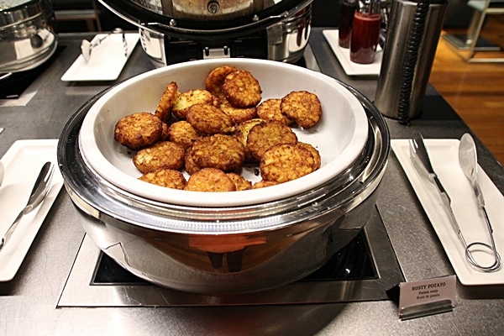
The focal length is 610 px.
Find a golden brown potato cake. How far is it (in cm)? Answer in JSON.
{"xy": [286, 163], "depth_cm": 76.9}
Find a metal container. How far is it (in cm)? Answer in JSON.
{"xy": [209, 232], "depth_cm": 64.3}
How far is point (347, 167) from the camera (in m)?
0.71
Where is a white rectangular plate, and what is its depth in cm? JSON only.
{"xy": [102, 60], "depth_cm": 126.8}
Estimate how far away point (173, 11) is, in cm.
105.6
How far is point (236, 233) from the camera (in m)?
0.64
